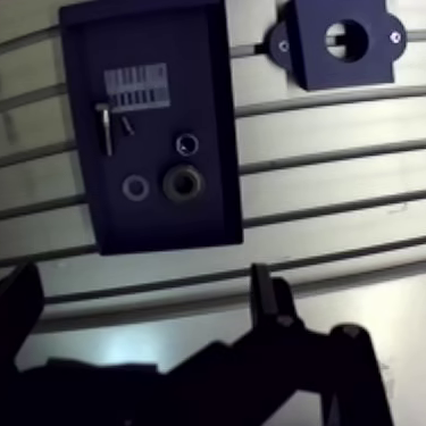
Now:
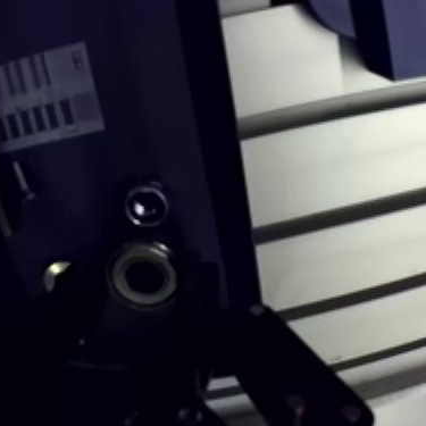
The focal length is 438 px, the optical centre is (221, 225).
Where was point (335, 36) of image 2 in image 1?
[284, 70]
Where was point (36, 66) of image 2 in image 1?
[139, 71]
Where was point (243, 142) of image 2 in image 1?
[236, 119]
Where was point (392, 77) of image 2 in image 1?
[307, 89]
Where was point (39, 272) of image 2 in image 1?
[121, 179]
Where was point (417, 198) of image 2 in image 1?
[330, 158]
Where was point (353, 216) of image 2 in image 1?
[293, 164]
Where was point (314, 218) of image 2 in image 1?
[271, 164]
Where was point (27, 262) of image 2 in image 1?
[115, 174]
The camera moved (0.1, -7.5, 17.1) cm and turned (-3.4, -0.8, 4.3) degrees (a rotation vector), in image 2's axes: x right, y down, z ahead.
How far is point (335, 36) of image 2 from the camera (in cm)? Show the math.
Match in image 1: (284, 70)
Lens distortion: too large to triangulate
Depth by eye: about 15.5 cm
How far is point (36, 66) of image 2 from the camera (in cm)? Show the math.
Match in image 1: (139, 71)
Lens distortion: too large to triangulate
Depth by eye: about 14.9 cm
